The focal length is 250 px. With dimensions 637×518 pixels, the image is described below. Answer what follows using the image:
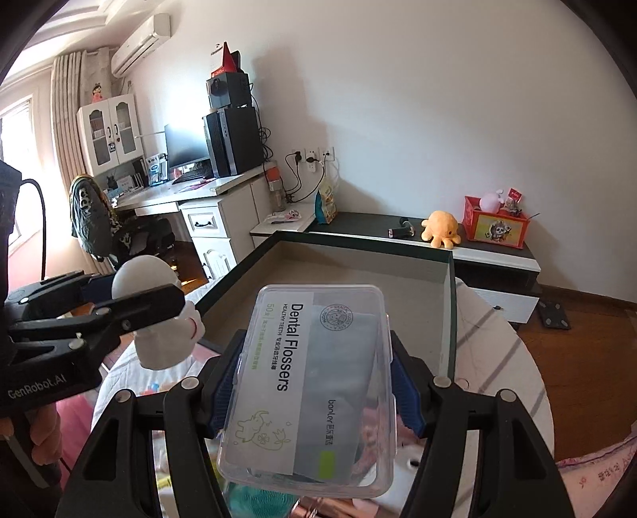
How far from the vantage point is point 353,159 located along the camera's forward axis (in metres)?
1.217

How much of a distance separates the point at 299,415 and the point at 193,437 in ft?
0.117

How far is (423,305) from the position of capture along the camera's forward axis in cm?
29.9

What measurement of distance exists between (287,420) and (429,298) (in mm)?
290

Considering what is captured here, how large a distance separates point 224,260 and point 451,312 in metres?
1.181

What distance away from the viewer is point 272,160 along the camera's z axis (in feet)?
4.509

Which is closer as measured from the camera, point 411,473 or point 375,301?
point 375,301

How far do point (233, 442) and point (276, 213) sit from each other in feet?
4.580

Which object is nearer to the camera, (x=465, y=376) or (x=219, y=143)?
(x=465, y=376)

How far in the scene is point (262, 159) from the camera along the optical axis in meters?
1.309

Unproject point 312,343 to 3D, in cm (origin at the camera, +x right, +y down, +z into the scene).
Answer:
(0.0, 2.7, 9.1)

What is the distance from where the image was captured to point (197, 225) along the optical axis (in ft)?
3.690

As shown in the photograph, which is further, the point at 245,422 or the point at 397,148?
the point at 397,148

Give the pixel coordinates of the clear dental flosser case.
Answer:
[315, 383]

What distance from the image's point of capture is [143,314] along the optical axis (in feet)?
0.319

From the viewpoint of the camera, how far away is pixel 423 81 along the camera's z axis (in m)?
0.835

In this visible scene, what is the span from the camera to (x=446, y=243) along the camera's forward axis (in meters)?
0.965

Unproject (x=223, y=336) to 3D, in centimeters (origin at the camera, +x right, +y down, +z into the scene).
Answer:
(-11.2, 7.9, 28.5)
